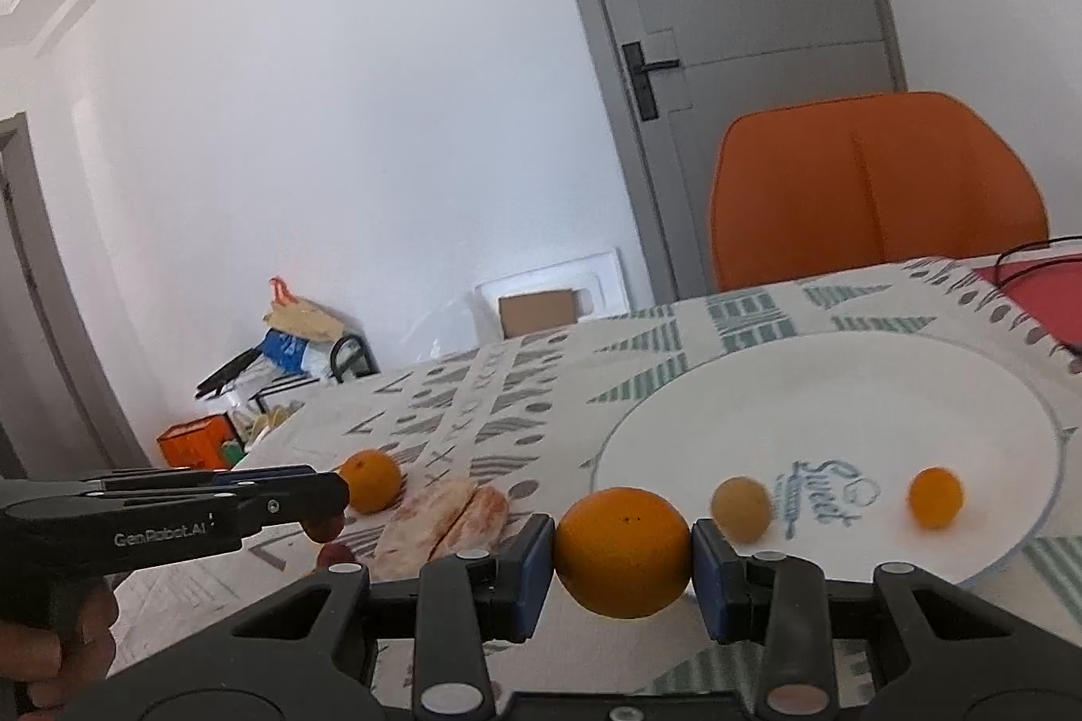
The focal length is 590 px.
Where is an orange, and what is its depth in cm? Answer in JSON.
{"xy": [623, 552], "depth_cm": 12.2}
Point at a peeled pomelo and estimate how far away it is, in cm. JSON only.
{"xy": [444, 526], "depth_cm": 29.4}
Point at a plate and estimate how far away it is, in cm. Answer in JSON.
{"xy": [839, 388], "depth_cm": 30.6}
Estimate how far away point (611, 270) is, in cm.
173.1
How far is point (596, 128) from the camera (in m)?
1.58
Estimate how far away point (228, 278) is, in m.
1.82
